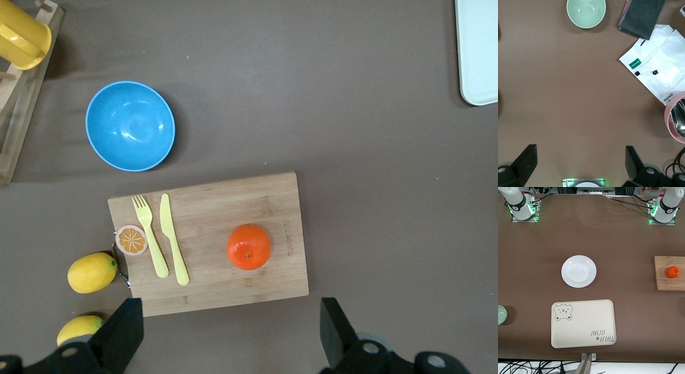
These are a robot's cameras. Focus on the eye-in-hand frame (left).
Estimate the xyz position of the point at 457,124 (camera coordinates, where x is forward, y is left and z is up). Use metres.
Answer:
(0.513, -0.353, 0.112)

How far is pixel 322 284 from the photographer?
0.577 meters

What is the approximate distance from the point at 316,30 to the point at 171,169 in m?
0.325

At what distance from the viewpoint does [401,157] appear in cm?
52.4

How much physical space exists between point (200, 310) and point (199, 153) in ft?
1.002

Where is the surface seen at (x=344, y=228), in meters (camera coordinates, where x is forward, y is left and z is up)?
(0.552, -0.170, -0.070)

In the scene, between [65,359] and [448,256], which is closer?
[65,359]

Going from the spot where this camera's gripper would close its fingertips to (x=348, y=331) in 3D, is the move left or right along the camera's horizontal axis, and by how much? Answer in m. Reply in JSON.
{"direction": "right", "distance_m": 0.048}

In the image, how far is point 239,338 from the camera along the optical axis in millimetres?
602

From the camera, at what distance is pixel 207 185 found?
0.518 m

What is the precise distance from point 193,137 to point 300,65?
21.0cm

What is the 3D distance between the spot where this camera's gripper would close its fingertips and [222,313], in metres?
0.462

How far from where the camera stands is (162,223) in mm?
527

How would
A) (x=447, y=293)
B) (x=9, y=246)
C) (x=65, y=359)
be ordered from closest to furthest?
(x=65, y=359) < (x=9, y=246) < (x=447, y=293)

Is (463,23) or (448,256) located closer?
(463,23)

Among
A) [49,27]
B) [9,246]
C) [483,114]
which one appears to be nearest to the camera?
[49,27]

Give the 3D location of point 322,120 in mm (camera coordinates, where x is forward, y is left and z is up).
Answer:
(507, -121, 118)

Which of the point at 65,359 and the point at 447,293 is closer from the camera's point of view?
the point at 65,359

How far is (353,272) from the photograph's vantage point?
573mm

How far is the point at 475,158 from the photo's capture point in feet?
1.728

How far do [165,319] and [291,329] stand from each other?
0.248 m

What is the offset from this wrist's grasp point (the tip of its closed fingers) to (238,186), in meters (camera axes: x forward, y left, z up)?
(0.355, 0.012, 0.069)

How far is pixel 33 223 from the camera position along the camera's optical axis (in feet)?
1.762

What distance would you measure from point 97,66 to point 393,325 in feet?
2.364

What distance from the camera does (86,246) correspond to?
549mm

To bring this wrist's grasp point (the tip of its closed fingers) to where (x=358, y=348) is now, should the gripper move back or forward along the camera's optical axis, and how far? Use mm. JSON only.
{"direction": "back", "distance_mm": 60}

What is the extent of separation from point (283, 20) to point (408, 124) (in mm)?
270
